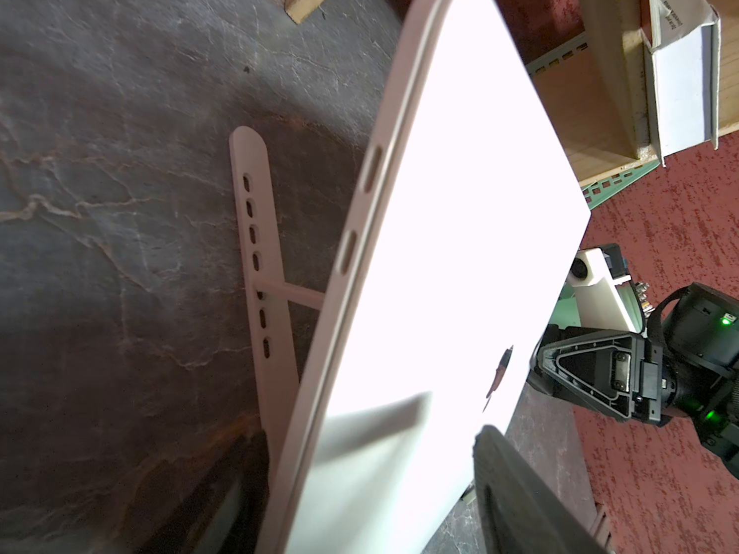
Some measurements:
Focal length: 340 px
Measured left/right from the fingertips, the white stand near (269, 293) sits 5.1cm to the left.
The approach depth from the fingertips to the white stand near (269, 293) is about 8.1cm.
